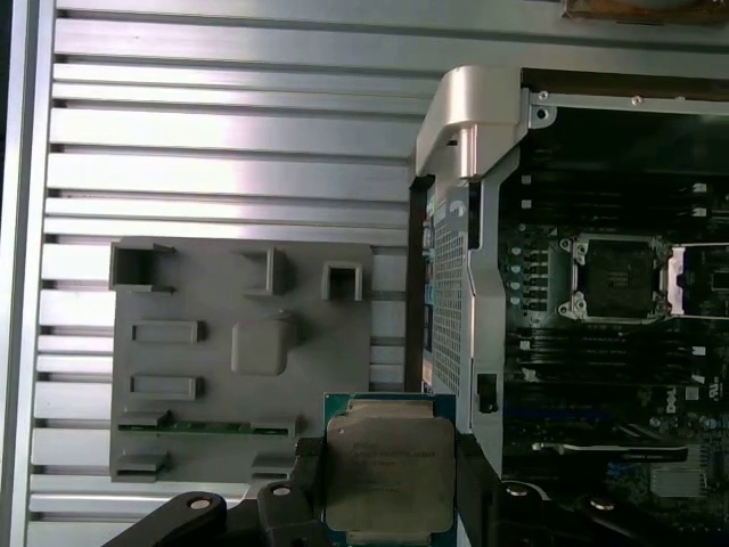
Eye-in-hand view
Which is the more distant of the cpu and the spot at (365, 201)? It may not be in the frame, in which case answer "none".

The spot at (365, 201).

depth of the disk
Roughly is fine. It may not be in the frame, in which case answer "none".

none

